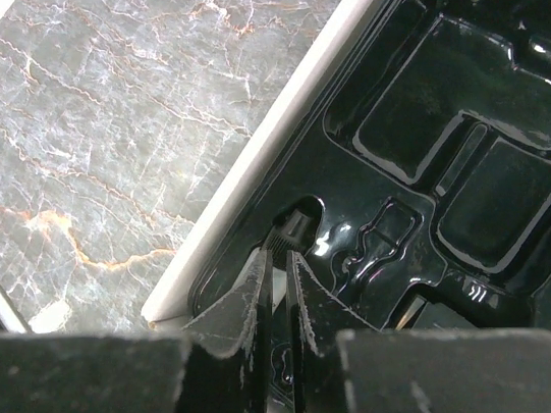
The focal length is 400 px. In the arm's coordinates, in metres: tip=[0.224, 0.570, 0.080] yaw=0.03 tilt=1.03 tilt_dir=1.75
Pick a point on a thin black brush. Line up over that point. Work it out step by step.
Thin black brush: at (294, 229)
Where the gripper would land: (284, 261)
Error right in the picture ≈ 0.004 m
Error up in the picture ≈ 0.012 m
Picture right, in the arm's axes = (cos(yaw), sin(yaw)) = (cos(0.03), sin(0.03)) = (1.000, 0.030)
Picture up, in the arm's axes = (-sin(yaw), cos(yaw)) = (-0.030, 1.000)
Move = error right × picture right + error up × picture up = 0.004 × (1.000, 0.030) + 0.012 × (-0.030, 1.000) = (0.004, 0.012) m
Goal = tip + move = (0.224, 0.570) + (0.004, 0.012) = (0.228, 0.582) m
Distance to move = √(0.004² + 0.012²) = 0.013 m
Lined up before the move (within 0.02 m)? 0.013 < 0.02, so yes
